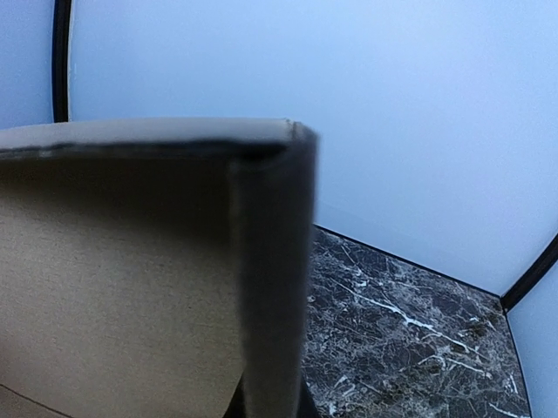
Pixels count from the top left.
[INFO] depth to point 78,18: 47.8 centimeters.
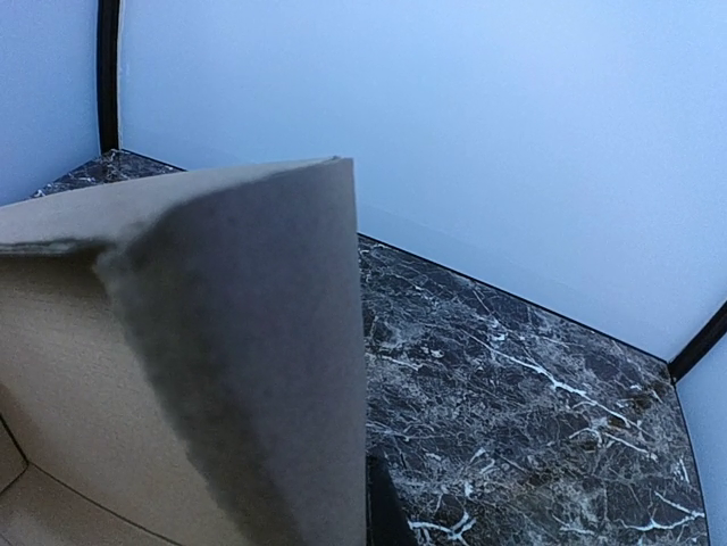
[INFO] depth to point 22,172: 47.8 centimeters.
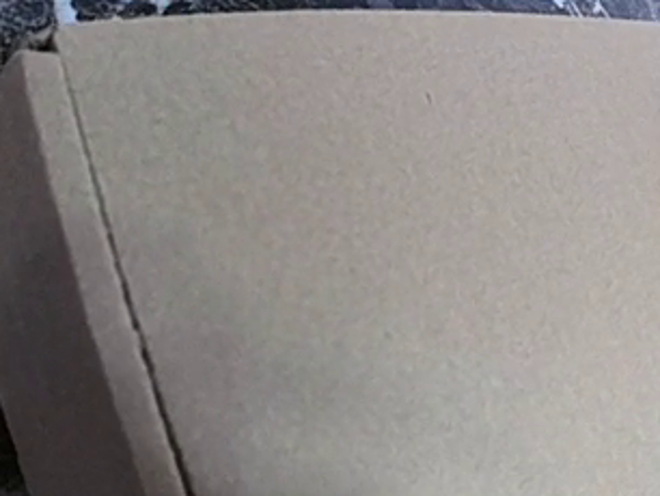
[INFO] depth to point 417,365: 12.4 centimeters.
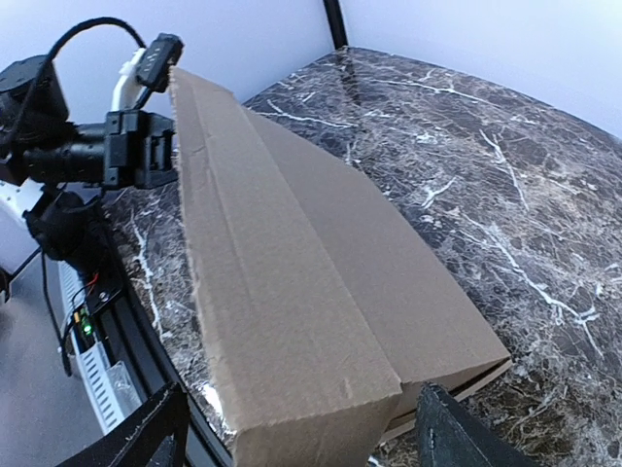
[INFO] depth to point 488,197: 37.1 centimeters.
